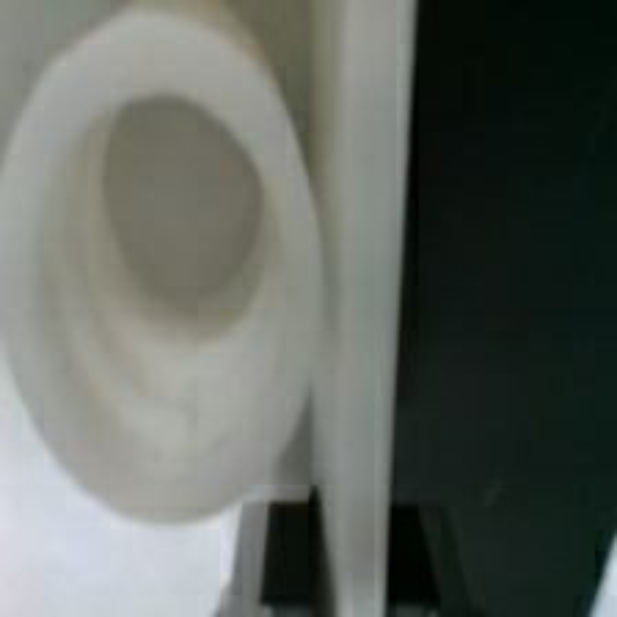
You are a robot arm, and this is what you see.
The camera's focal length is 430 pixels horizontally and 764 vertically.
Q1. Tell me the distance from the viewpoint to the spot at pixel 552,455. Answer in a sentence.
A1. I'd say 10.9 centimeters.

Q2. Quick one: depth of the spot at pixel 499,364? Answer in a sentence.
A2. It's roughly 9.9 centimeters from the lens.

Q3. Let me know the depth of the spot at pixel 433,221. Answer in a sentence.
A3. It's 8.8 centimeters away.

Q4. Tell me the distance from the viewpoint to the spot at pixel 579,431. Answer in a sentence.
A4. The depth is 10.9 centimeters.

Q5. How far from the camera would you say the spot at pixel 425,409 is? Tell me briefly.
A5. Looks like 9.9 centimeters.

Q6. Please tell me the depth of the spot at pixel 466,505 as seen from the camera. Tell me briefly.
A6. About 10.8 centimeters.

